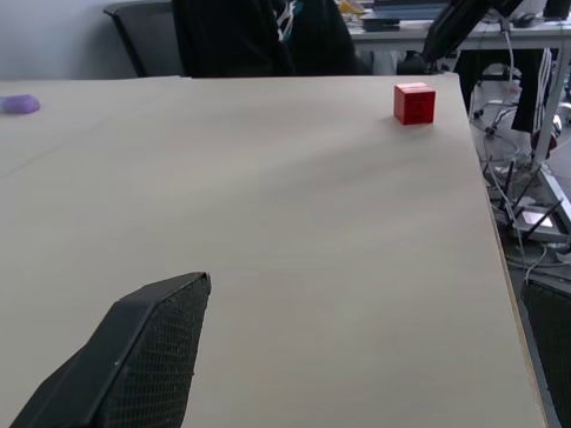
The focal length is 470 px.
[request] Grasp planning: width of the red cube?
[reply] 4.2 centimetres
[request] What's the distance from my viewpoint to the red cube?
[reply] 45.8 centimetres
